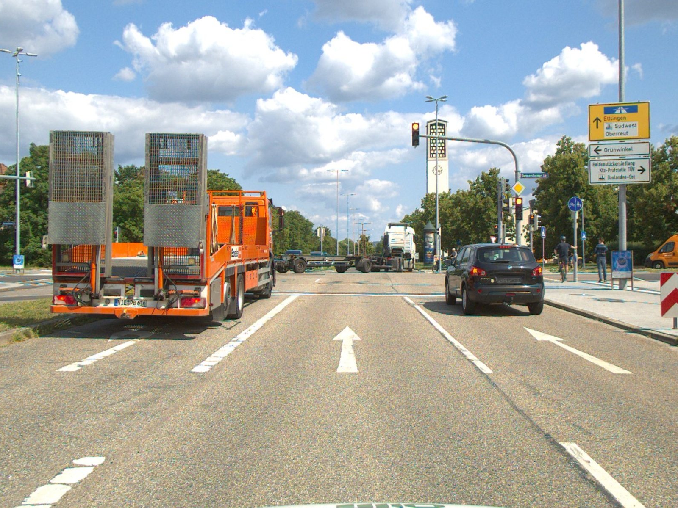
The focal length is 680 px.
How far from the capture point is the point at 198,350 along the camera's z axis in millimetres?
10161

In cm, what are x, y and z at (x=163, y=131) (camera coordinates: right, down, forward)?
(-277, -184, 1086)

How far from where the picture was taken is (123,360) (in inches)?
365

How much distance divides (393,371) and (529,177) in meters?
19.1

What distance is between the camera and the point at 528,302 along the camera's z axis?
51.3 ft

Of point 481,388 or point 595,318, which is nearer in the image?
point 481,388

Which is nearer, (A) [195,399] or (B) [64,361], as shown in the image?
(A) [195,399]

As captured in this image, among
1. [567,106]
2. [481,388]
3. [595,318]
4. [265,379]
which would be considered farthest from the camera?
[567,106]

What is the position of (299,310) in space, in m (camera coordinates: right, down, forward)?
(-0.96, 1.31, 16.72)

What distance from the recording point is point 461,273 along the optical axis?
15182 millimetres

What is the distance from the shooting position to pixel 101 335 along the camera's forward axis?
11.7 meters

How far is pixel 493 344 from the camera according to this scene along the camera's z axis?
10.6 meters

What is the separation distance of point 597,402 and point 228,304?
795cm

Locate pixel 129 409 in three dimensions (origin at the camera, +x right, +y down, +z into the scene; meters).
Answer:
(-1.95, 1.38, 6.43)

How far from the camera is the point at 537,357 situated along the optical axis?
31.2 ft

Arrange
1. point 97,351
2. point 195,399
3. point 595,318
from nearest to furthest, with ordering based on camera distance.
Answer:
point 195,399 < point 97,351 < point 595,318

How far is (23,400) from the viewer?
6890 mm

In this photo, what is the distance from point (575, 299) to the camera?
18.2m

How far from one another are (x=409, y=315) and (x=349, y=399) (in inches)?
335

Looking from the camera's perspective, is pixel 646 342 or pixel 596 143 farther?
pixel 596 143

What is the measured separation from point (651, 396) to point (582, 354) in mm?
2716

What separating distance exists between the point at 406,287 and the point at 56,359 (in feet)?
59.5

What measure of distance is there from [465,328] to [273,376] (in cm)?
568
